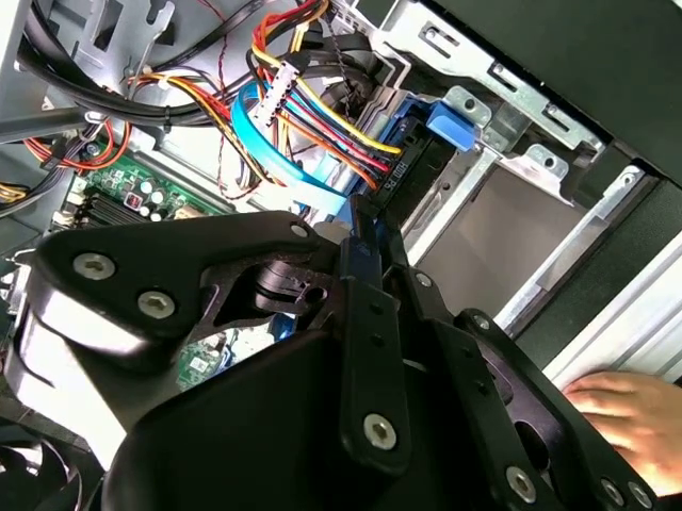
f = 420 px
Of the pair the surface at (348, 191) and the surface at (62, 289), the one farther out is the surface at (348, 191).
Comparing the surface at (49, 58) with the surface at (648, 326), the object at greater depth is the surface at (648, 326).
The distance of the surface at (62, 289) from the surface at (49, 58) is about 17.1 centimeters.
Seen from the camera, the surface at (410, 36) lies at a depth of 12.5 centimeters.
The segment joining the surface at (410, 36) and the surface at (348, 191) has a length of 5.8 centimeters.
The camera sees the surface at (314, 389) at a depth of 7.7 centimeters.
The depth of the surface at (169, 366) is 7.2 centimeters.
